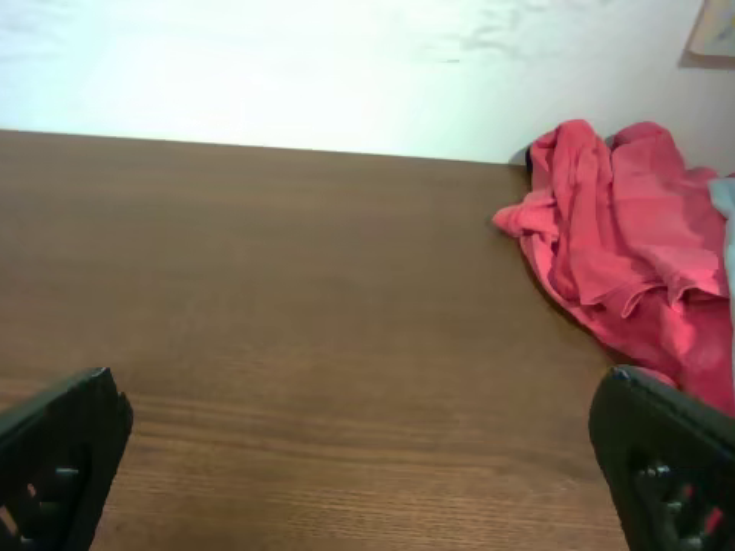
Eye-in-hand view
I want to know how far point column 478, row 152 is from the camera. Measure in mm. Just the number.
604
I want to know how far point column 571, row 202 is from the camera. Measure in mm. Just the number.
465
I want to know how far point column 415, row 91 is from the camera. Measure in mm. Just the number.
563
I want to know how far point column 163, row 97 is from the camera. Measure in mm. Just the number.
572
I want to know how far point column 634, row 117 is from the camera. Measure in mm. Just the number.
575
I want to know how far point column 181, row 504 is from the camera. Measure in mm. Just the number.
246
